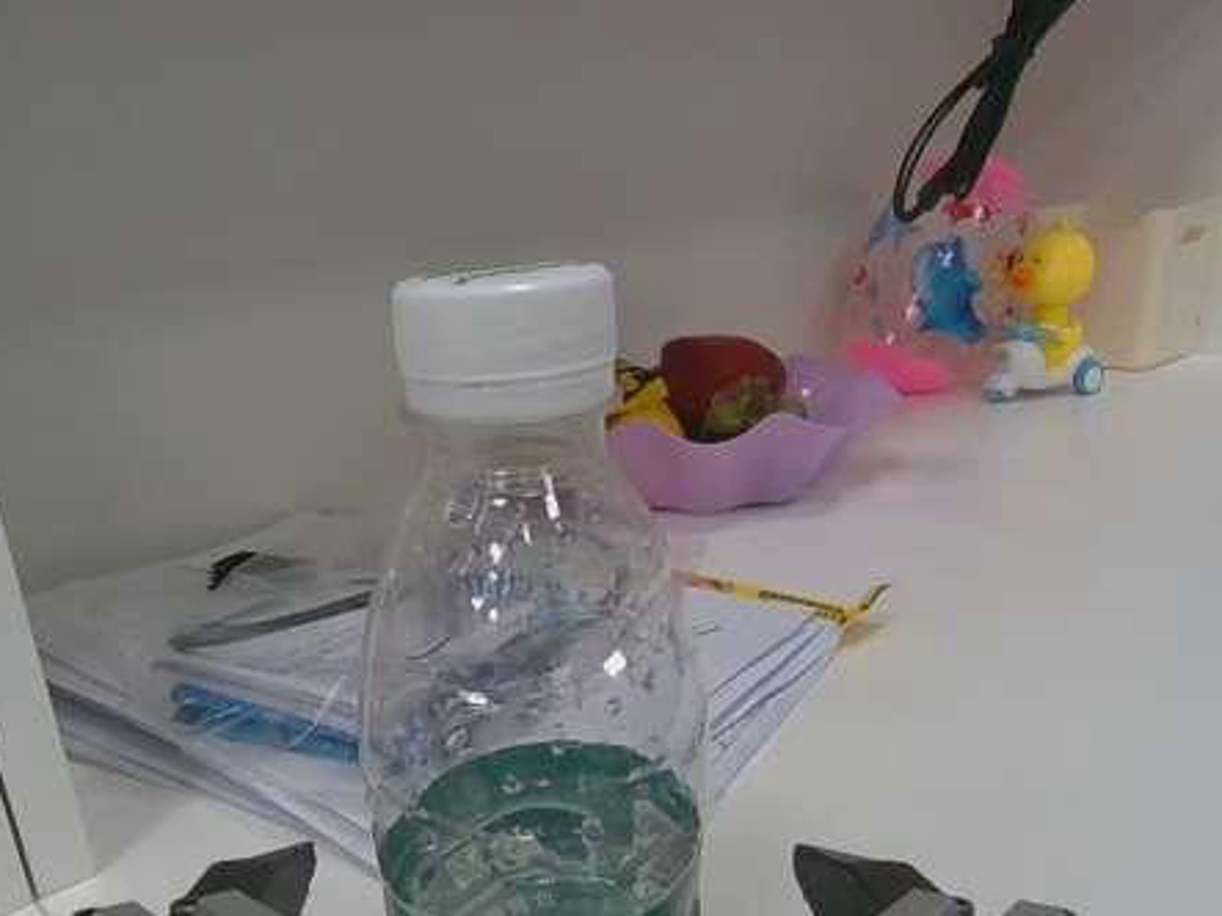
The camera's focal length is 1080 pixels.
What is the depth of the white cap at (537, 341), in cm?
15.0
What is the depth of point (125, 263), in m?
0.52
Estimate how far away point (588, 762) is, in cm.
16.7
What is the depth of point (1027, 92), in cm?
94.2
